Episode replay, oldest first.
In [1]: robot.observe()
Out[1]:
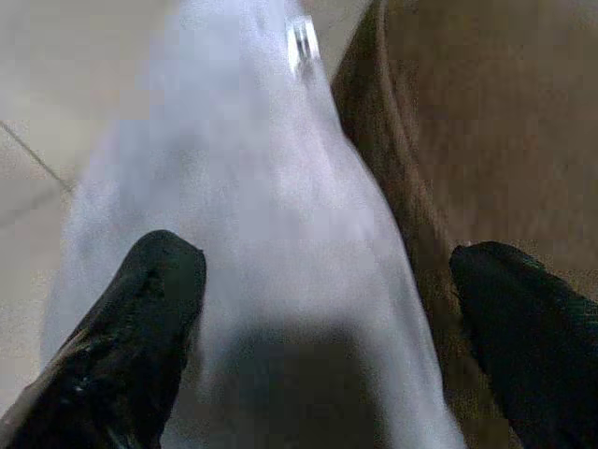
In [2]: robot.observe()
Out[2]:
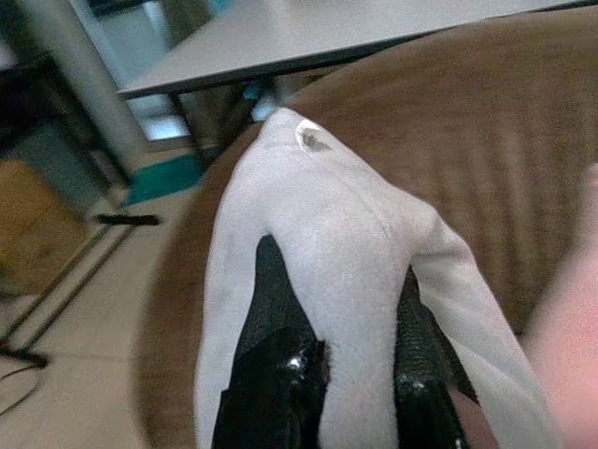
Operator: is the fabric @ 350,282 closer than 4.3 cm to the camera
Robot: No.
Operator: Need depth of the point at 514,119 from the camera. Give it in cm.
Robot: 38.0 cm.
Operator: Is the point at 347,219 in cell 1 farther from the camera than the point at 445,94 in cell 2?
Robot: No.
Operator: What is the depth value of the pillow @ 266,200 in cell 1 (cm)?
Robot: 11.7 cm.
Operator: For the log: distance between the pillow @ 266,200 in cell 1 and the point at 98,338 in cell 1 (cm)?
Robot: 6.5 cm.
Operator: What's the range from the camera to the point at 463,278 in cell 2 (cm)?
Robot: 12.3 cm.
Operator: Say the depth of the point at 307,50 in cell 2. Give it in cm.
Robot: 53.6 cm.
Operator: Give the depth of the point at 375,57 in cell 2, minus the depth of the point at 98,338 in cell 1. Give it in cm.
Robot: 37.2 cm.
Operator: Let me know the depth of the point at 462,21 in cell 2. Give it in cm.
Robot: 46.7 cm.
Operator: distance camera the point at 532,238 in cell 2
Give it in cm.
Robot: 39.1 cm.
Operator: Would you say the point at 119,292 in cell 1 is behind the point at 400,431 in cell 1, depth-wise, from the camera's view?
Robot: No.
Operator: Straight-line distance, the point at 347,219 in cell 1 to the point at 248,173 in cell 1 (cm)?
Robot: 3.5 cm.
